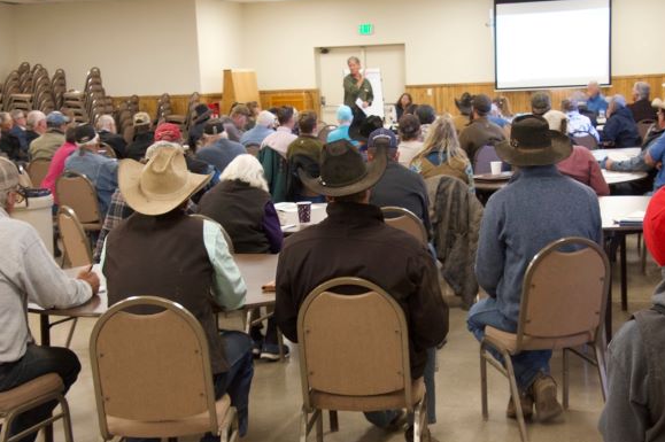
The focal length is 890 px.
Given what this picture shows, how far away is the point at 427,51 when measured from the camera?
1722 cm

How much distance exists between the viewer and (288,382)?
15.6ft

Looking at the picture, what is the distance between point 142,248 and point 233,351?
54 centimetres

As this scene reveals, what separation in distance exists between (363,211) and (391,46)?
14.9 m

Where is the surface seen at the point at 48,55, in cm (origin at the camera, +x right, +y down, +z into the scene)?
(-521, -304, 1675)

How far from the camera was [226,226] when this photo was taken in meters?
4.50

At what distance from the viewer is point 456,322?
573cm

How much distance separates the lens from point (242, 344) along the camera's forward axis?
3.50m

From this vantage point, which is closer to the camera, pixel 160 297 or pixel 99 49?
pixel 160 297

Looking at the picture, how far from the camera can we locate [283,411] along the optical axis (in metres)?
4.35

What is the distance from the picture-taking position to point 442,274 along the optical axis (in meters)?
5.48

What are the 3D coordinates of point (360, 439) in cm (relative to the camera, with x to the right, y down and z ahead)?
(12, 96, 393)

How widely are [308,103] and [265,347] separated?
13.0 metres

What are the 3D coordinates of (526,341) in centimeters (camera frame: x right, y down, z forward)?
(79, 49, 363)

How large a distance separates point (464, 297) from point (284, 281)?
2.49 m

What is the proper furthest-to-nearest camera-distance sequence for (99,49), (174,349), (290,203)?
1. (99,49)
2. (290,203)
3. (174,349)

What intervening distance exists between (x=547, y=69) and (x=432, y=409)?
13.7 metres

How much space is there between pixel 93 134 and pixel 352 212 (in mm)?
5130

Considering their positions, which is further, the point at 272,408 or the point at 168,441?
the point at 272,408

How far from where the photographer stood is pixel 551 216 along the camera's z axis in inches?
145

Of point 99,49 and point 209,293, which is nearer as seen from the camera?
point 209,293

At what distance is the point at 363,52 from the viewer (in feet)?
58.1

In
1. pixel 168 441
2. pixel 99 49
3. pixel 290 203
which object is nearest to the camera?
pixel 168 441
